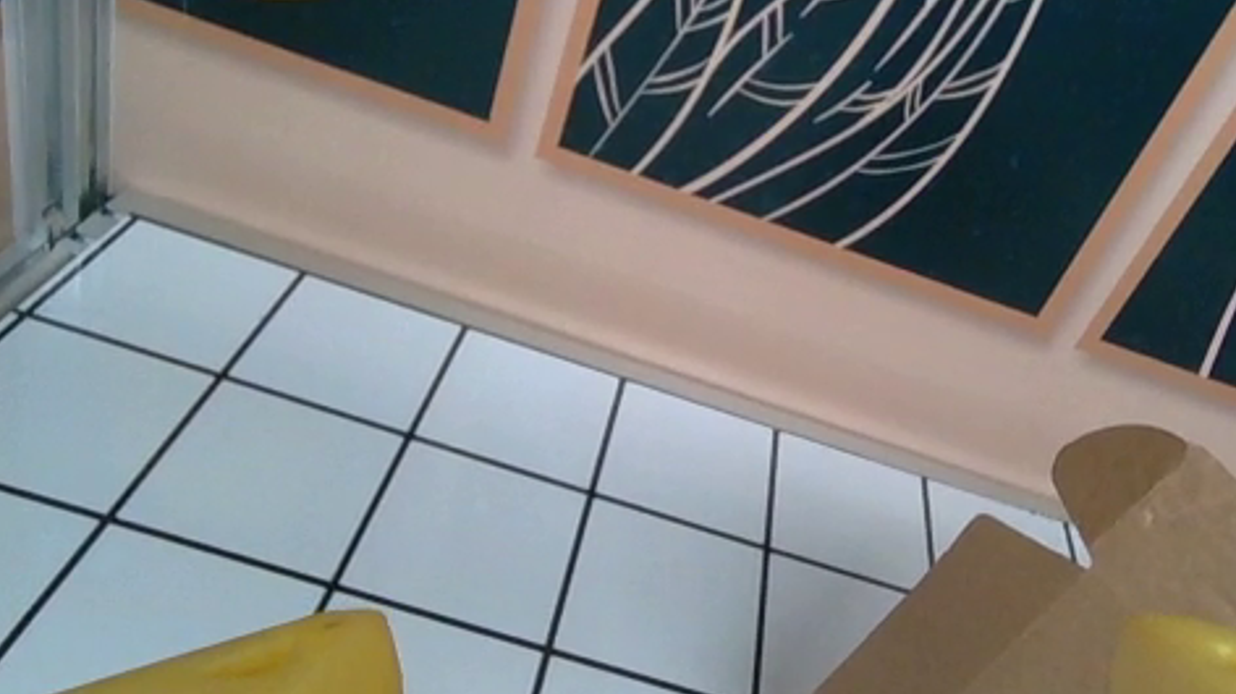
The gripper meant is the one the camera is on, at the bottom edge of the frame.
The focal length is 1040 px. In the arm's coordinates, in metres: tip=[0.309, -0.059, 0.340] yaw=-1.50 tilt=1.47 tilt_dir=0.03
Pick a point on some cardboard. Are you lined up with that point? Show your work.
Cardboard: pixel (1190, 543)
Where the gripper would land if it went straight down: below the image
Error right in the image ~ 0.172 m
Error up in the image ~ 0.151 m
Image right, in the arm's axes = (cos(yaw), sin(yaw)) = (cos(-1.50), sin(-1.50)) = (0.071, -0.997)
Image up, in the arm's axes = (-sin(yaw), cos(yaw)) = (0.997, 0.071)
Move = error right * image right + error up * image up = 0.172 * (0.071, -0.997) + 0.151 * (0.997, 0.071) = (0.163, -0.161) m
New position = tip + move = (0.309, -0.059) + (0.163, -0.161) = (0.472, -0.220) m
Length of the move = sqrt(0.163**2 + (-0.161)**2) = 0.229 m
Lined up (within 0.02 m)? 0.229 >= 0.02, so no
